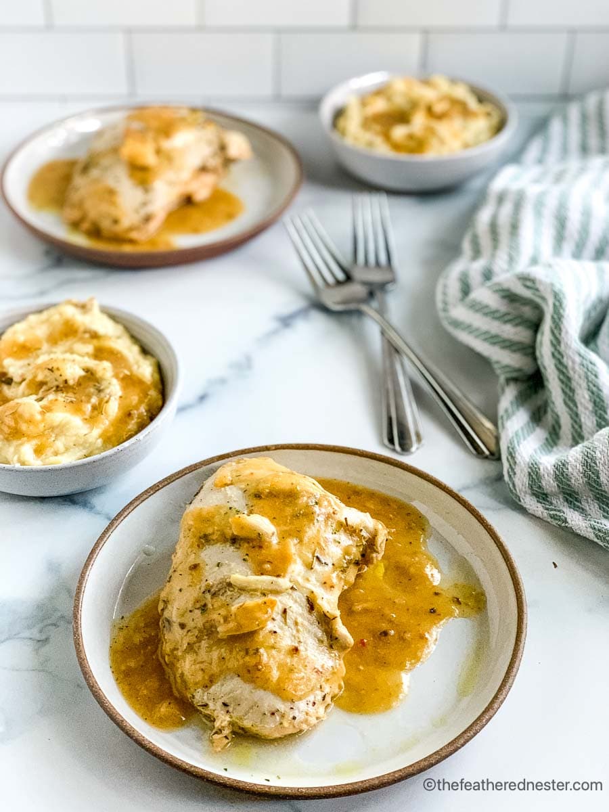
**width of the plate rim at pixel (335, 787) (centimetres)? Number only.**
19.4

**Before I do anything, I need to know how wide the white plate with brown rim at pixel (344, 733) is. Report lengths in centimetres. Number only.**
20.8

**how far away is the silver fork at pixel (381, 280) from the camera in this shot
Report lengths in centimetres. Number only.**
91.8

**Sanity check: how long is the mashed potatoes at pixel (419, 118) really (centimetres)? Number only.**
11.9

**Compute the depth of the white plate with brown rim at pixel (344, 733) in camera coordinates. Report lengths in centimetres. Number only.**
63.8

